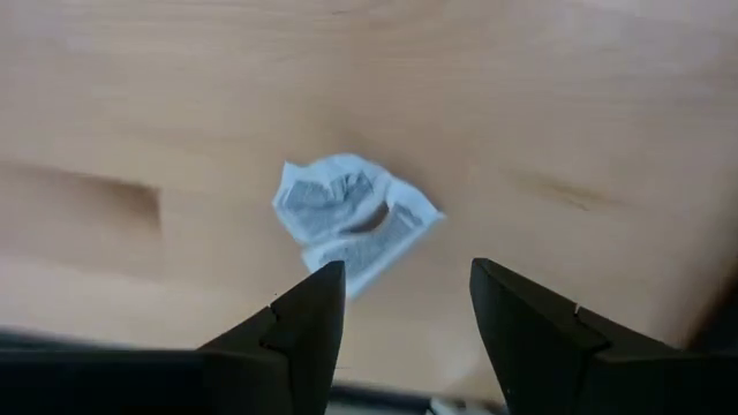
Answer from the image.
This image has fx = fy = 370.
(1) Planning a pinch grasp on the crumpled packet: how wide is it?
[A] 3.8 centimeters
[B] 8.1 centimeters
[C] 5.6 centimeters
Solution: C
